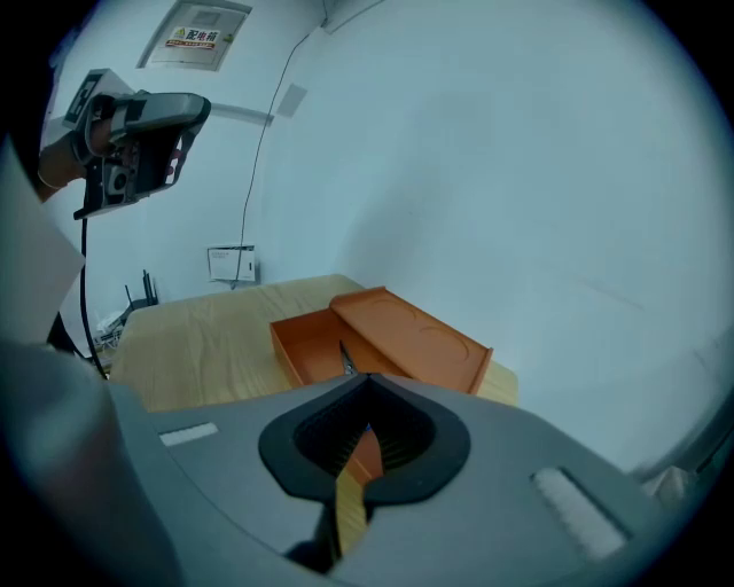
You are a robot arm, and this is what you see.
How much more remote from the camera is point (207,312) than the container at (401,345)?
Roughly 2.0 inches.
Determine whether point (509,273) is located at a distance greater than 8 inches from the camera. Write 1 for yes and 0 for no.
1
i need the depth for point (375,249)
Roughly 18.9 inches.
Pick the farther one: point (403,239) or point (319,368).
Point (403,239).
